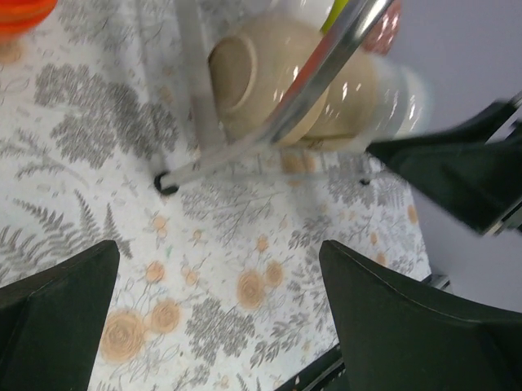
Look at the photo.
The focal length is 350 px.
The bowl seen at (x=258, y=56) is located 17.8cm from the end effector's fingertips.
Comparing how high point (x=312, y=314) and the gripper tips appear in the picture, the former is lower.
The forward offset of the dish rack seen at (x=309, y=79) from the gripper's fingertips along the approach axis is 9.6cm.
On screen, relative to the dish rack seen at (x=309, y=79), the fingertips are lower.
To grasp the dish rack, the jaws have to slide right.
